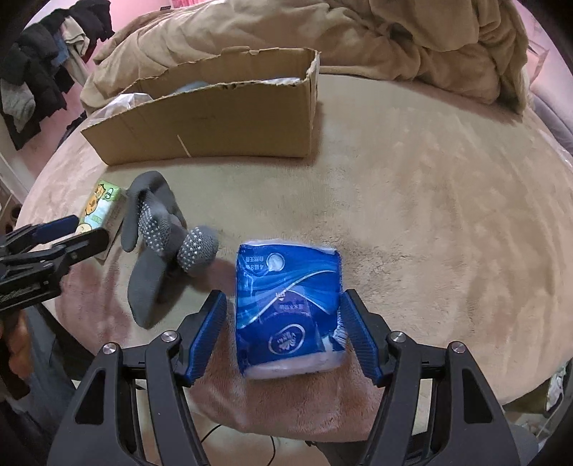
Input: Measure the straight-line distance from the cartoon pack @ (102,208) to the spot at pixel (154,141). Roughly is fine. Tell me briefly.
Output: Looks like 8 centimeters.
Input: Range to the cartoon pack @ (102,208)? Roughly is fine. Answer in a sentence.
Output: The depth is 14 centimeters.
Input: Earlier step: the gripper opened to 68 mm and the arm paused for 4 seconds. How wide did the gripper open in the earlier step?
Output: 68 mm
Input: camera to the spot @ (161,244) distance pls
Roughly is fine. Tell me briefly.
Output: 10 centimeters, roughly.
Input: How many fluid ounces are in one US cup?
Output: 8 fluid ounces
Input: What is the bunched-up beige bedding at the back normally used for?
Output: Keeping warm in bed
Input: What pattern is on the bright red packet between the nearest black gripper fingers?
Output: The packet is blue and white, not red
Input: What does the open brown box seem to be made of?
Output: Cardboard
